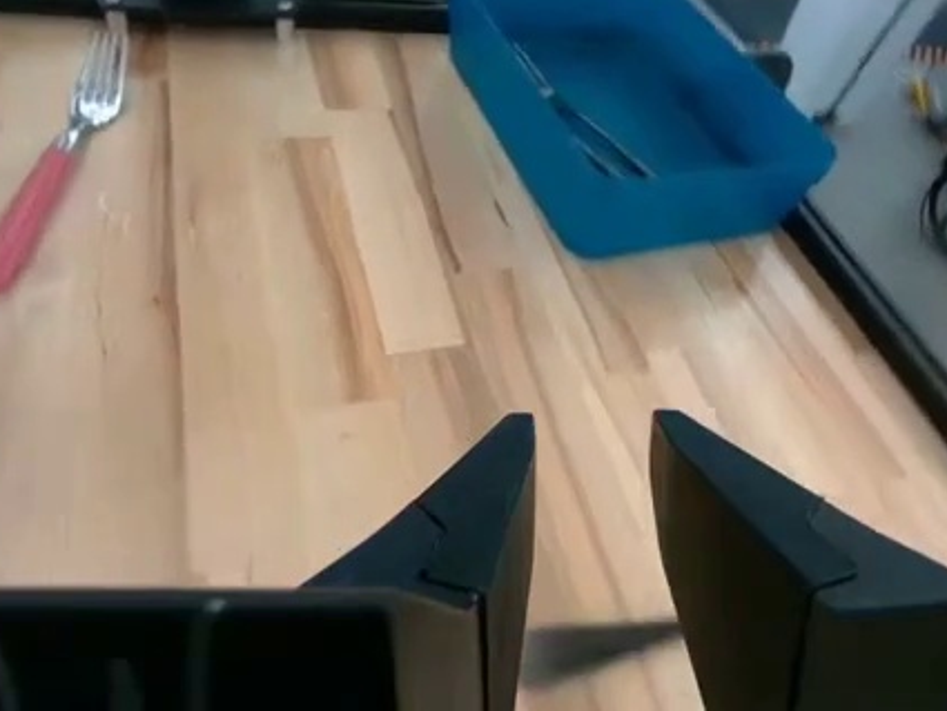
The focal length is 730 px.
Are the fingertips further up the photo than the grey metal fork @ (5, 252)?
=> no
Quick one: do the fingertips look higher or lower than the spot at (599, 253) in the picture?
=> lower
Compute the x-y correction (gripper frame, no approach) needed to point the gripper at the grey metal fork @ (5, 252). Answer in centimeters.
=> left 26.0, down 3.7
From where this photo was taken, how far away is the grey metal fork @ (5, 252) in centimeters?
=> 34.0
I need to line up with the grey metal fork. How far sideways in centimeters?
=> left 26.0
